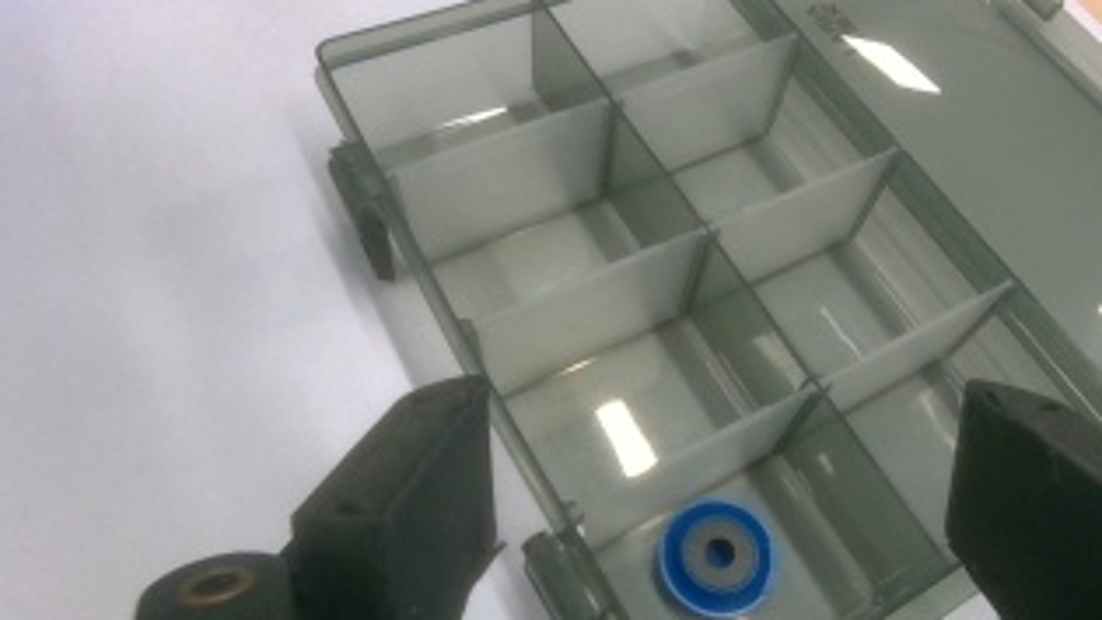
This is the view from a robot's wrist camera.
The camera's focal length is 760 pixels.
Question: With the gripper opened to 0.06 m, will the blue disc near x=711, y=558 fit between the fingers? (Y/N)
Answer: Y

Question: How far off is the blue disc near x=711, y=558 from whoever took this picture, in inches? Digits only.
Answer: 7.3

